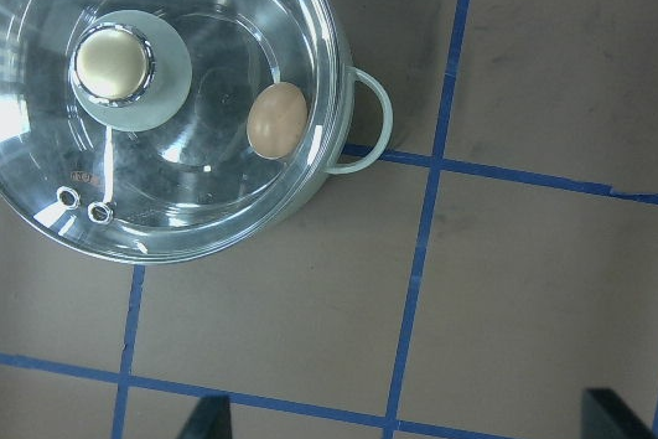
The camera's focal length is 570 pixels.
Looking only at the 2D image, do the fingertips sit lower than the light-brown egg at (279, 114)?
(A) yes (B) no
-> A
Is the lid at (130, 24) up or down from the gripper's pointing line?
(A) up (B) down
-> A
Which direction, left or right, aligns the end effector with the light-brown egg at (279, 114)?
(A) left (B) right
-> A
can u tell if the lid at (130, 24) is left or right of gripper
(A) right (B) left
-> B
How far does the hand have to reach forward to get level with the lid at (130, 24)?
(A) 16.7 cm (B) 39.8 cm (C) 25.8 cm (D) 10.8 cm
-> A
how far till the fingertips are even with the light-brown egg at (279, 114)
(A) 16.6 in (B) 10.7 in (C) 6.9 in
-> B
